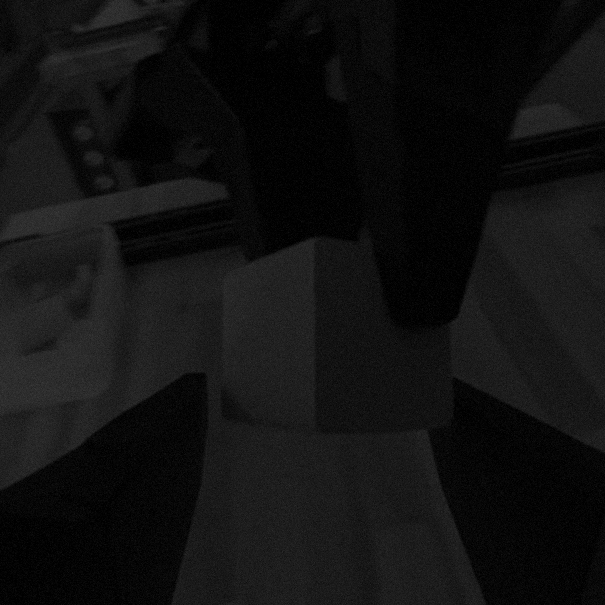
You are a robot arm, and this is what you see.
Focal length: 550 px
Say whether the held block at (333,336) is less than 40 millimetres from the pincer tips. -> yes
